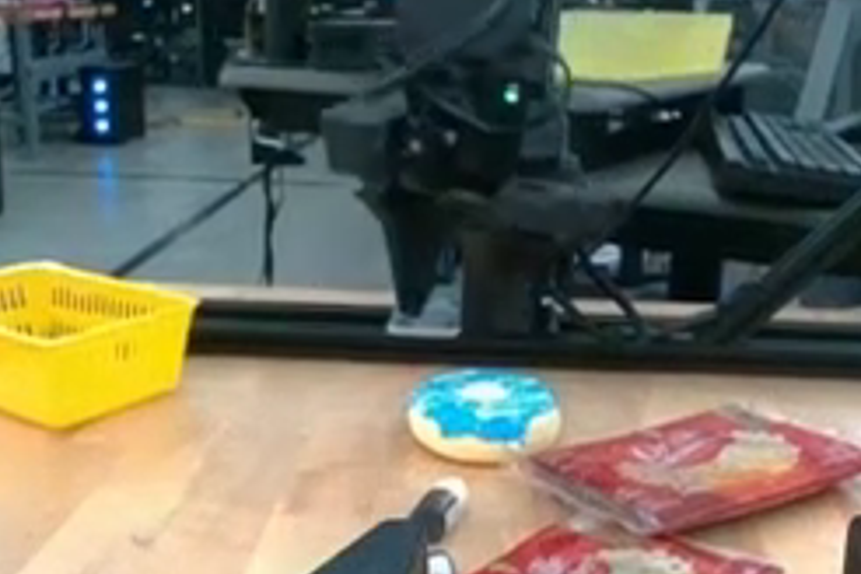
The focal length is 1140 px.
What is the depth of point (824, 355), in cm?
75.3
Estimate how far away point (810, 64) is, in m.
1.711
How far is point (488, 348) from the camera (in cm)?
75.3
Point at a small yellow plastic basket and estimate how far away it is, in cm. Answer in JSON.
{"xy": [22, 351], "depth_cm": 60.8}
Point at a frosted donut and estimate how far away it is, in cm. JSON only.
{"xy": [484, 411], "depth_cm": 61.7}
